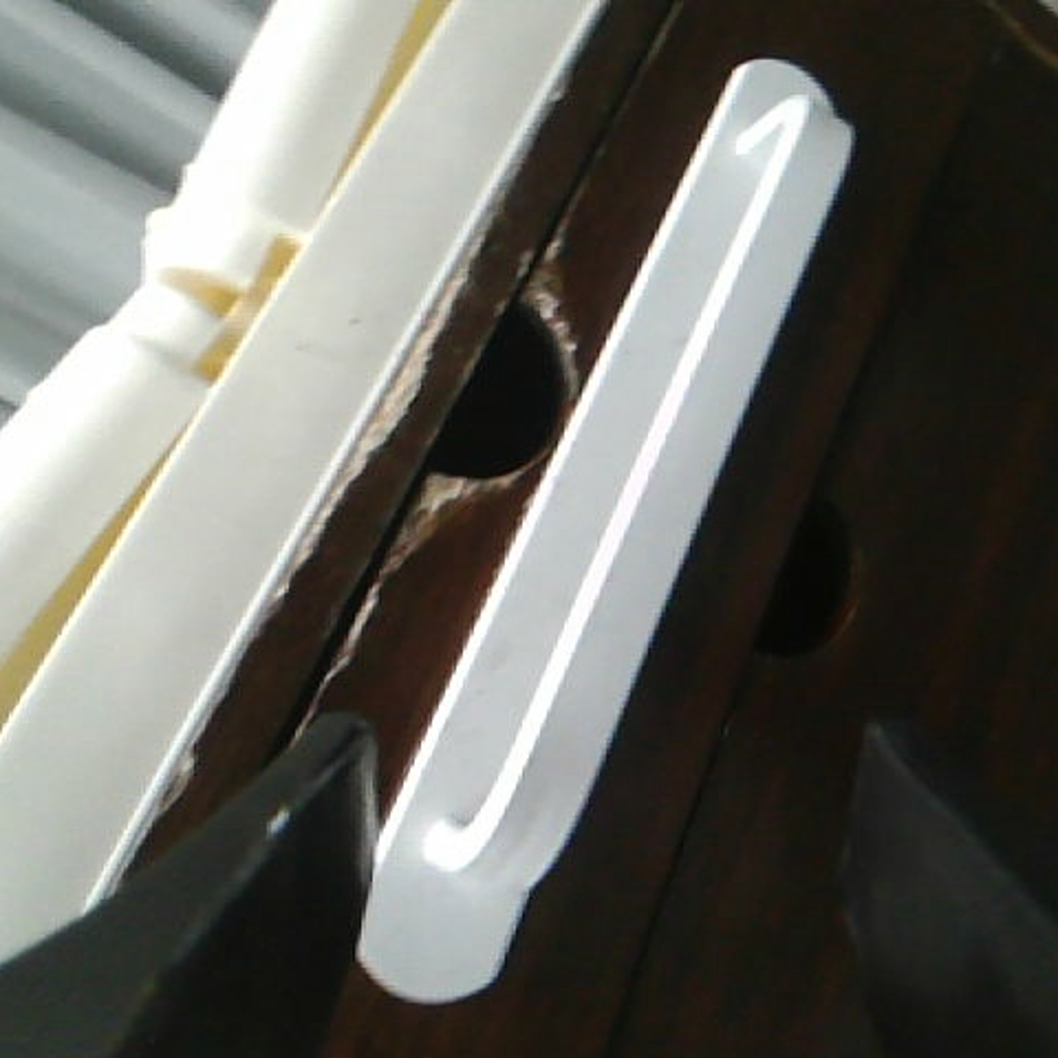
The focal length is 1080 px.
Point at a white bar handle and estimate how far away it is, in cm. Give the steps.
Pixel: (613, 505)
Opposite edges: (406, 997), (809, 76)
Size in the image = √((809 − 406)² + (997 − 76)²) = 1005 px
Real size ≈ 19.3 cm
Distance = focal length × real size / size in the image = 1080 × 19.3 / 1005 = 20.7 cm
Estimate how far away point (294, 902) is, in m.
0.080
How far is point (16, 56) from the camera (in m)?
0.738
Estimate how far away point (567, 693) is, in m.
0.175
